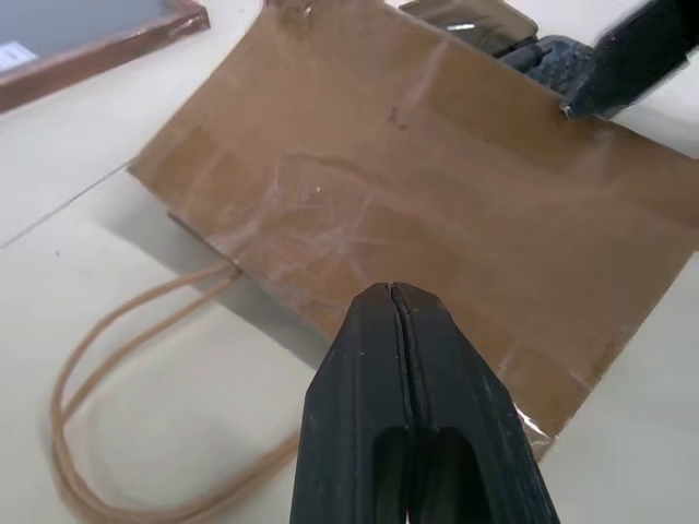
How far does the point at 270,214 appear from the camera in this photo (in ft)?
0.600

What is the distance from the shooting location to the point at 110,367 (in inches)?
6.91

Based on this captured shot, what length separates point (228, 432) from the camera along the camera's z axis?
15.9cm

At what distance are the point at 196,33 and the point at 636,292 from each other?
1.226 feet

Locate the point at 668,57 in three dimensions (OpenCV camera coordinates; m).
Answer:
(0.112, -0.073, 0.150)

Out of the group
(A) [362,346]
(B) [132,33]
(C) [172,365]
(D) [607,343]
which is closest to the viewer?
(A) [362,346]

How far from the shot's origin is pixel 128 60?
0.329 m

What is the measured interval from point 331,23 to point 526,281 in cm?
14.0

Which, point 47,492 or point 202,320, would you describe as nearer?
point 47,492

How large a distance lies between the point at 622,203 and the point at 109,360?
209 millimetres

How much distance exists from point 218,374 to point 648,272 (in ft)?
0.534

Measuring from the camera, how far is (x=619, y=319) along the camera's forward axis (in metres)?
0.144

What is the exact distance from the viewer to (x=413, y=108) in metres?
0.178

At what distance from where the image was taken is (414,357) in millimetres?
67

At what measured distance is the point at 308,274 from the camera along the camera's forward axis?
17.3 centimetres

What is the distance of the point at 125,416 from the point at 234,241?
0.262 ft

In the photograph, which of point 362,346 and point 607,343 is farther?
point 607,343

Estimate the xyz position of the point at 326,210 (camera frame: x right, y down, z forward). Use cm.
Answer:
(-1.0, -2.2, 17.7)

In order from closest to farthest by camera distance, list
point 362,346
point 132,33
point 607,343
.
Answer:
point 362,346 < point 607,343 < point 132,33

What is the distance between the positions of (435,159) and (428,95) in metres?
0.029

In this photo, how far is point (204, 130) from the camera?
0.651ft

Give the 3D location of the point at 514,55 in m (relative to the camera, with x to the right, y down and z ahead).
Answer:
(0.113, -0.145, 0.295)

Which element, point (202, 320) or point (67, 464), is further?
point (202, 320)
